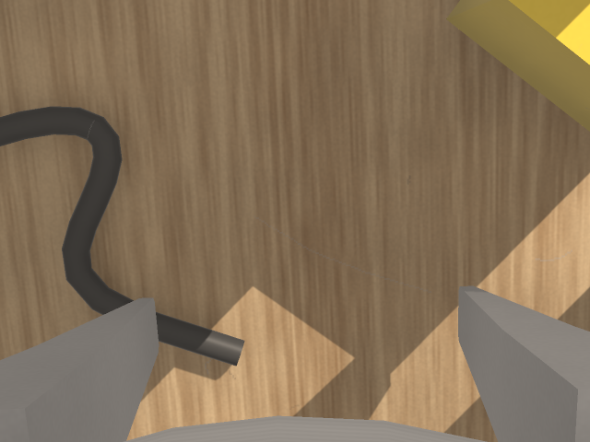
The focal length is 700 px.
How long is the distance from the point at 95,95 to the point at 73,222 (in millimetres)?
28

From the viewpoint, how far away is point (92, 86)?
0.154 metres

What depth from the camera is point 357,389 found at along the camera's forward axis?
167mm

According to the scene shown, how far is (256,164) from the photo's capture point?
15.6 centimetres

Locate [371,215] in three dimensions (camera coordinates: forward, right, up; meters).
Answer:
(0.158, 0.017, 0.001)

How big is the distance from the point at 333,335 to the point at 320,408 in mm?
19

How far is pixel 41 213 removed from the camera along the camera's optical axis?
0.160 metres

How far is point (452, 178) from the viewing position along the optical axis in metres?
0.155

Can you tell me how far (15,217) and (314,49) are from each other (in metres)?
0.077

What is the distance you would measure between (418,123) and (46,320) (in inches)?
3.82

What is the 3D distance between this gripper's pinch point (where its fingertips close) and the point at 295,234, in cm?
2.1

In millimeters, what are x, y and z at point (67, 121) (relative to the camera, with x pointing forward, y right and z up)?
(149, -48, 21)

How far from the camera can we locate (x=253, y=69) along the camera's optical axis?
5.98 inches

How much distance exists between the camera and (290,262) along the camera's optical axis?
0.161 meters

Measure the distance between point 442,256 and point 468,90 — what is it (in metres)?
0.037

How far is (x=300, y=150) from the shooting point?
0.155 m

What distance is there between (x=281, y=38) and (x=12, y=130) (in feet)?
0.198

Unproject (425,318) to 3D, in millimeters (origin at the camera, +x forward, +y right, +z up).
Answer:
(162, 30, -23)

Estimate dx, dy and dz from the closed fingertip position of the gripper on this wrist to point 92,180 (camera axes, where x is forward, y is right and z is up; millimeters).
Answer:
(4, -46, 29)

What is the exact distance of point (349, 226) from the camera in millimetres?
158
